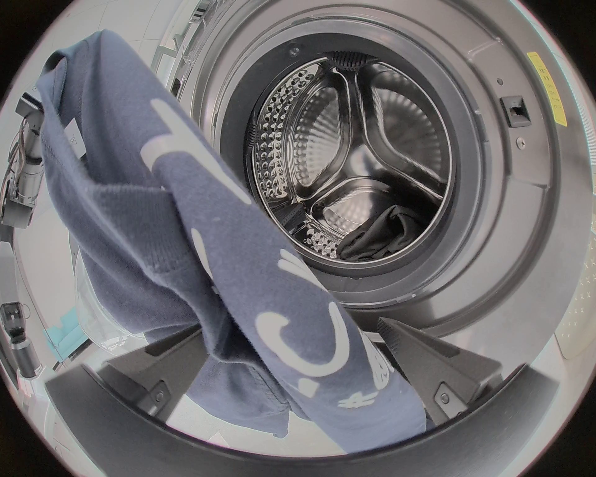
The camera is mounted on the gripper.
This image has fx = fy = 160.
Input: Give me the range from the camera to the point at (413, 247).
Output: ~178 mm.
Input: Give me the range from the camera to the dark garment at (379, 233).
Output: ~221 mm.
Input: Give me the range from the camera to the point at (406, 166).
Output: ~308 mm.
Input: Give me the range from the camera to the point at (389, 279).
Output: ~170 mm.
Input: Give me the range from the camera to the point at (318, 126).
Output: ~385 mm.
